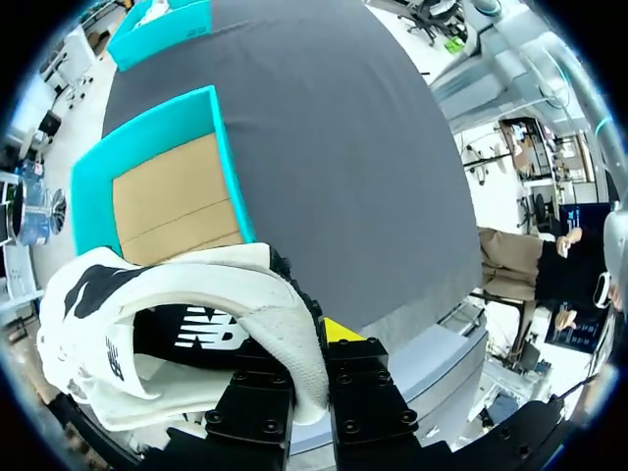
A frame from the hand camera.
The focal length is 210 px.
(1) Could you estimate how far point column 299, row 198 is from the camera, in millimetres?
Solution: 385 millimetres or so.
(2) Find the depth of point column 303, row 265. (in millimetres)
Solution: The camera is 390 millimetres from point column 303, row 265.
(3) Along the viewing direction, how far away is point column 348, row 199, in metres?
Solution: Approximately 0.410 metres.
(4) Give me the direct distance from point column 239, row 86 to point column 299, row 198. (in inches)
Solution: Best guess: 11.6 inches.
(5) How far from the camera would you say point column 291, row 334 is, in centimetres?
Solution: About 7.7 centimetres from the camera.
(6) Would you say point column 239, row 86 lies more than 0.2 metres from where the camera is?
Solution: Yes.
